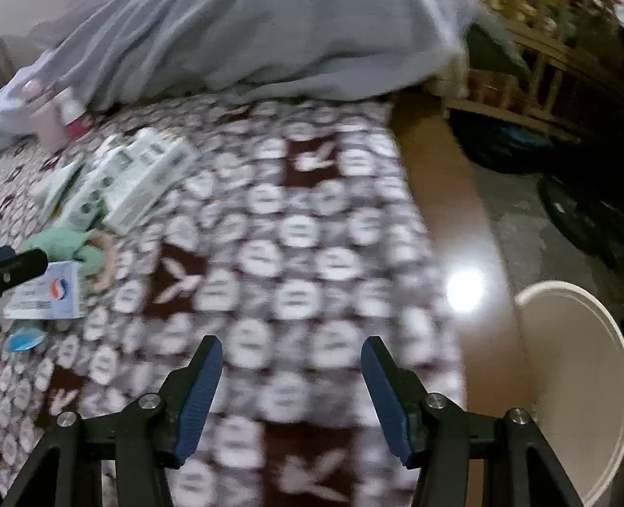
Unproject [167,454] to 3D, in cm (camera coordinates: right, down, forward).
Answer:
(-3.5, 5.0, 5.5)

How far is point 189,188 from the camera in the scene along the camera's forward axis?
0.751 feet

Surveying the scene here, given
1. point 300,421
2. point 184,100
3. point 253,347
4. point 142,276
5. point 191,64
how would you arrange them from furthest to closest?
1. point 184,100
2. point 191,64
3. point 142,276
4. point 253,347
5. point 300,421

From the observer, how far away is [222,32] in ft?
0.735

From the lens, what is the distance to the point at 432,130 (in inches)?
10.49

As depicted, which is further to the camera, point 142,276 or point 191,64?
point 191,64

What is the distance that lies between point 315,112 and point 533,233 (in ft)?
2.709

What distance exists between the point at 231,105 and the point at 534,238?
2.895ft

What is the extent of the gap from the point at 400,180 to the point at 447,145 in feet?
0.306

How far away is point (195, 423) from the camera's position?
7.4 cm

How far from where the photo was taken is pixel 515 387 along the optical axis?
0.422 ft

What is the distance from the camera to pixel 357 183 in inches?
8.08

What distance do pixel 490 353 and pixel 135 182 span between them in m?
0.291

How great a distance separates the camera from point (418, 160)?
0.238 m

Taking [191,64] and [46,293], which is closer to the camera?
[46,293]

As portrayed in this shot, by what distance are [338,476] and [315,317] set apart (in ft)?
0.278

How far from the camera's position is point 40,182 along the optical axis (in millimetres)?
266

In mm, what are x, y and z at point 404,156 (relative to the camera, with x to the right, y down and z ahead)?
(81, -84, 241)

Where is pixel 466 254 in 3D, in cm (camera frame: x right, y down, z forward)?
(10.4, -0.1, 18.2)

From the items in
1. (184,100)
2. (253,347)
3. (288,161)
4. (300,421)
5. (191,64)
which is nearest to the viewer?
(300,421)

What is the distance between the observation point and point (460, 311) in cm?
15.9

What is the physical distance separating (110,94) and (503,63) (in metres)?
0.581

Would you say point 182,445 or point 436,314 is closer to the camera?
point 182,445
